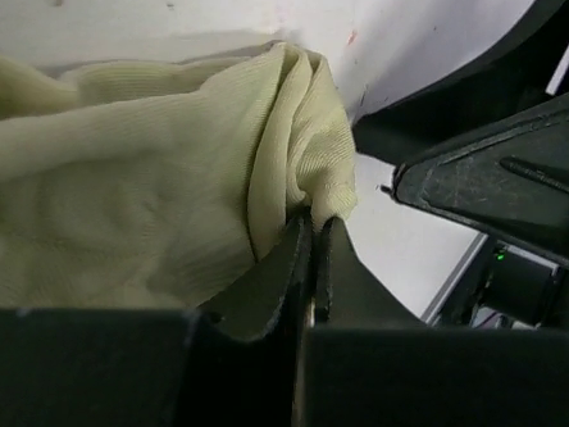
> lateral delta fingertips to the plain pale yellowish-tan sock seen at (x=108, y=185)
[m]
Left 0.042 metres
